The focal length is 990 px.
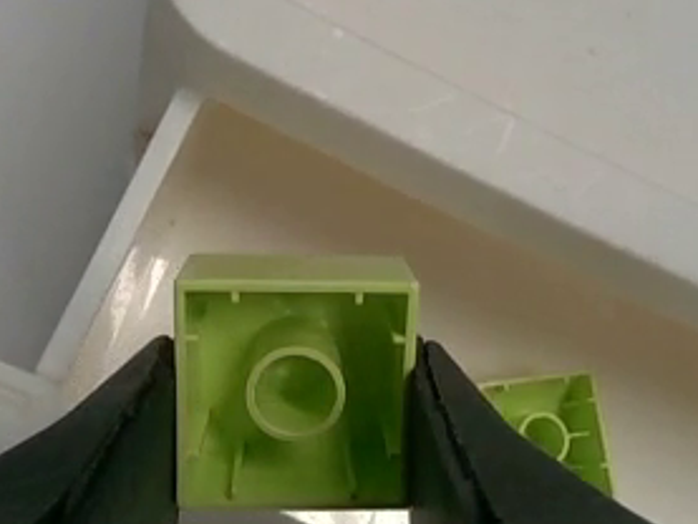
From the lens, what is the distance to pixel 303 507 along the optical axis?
14.1cm

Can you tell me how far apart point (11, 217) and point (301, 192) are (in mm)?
197

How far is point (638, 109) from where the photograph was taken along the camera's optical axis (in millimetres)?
203

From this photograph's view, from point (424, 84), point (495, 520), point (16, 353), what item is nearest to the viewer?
point (495, 520)

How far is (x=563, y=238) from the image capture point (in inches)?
7.53

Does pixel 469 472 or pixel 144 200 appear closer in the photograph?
pixel 469 472

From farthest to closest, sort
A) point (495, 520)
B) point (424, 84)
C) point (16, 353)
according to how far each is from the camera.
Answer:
point (16, 353)
point (424, 84)
point (495, 520)

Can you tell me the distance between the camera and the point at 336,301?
0.467 feet

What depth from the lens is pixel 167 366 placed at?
13.3 centimetres

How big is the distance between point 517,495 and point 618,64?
13.8 centimetres

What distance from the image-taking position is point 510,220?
0.631ft

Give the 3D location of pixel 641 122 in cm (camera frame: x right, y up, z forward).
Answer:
(6.0, 2.9, 20.2)

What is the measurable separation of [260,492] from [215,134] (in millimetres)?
128

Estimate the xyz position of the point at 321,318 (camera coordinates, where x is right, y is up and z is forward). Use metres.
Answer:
(-0.004, -0.008, 0.143)

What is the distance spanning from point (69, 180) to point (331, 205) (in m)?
0.20

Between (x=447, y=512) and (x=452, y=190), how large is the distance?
9.3 cm

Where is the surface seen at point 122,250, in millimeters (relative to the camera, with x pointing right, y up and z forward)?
(-43, 2, 185)

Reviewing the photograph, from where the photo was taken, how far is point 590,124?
199 mm

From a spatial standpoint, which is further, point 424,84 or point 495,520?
point 424,84

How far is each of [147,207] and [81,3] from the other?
11.12 inches

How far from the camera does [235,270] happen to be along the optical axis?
14.0 centimetres

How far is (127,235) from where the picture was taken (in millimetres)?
186
